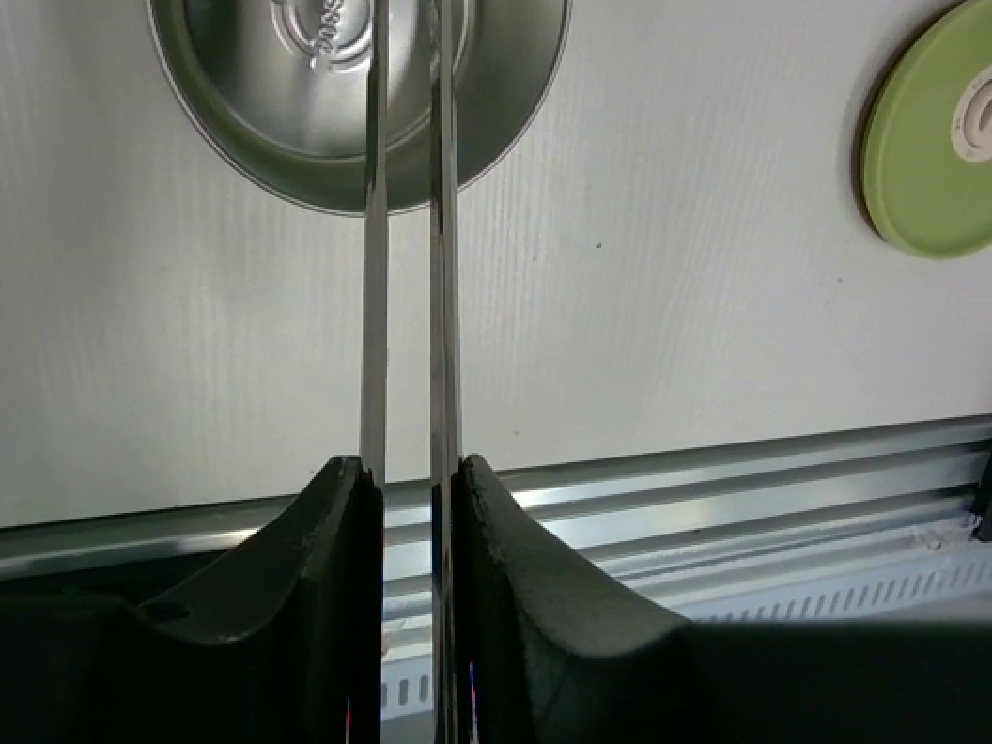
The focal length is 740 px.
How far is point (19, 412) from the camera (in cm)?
27.3
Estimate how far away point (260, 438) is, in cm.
30.5
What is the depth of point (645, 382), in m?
0.347
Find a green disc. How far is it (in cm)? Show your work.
Position in the image: (929, 138)
Endpoints: (927, 32), (927, 256)
Apparent span = 256 - 32 = 224 px
Actual span ~ 10.2 cm
Depth = focal length * actual span / apparent span = 740 * 10.2 / 224 = 33.7 cm
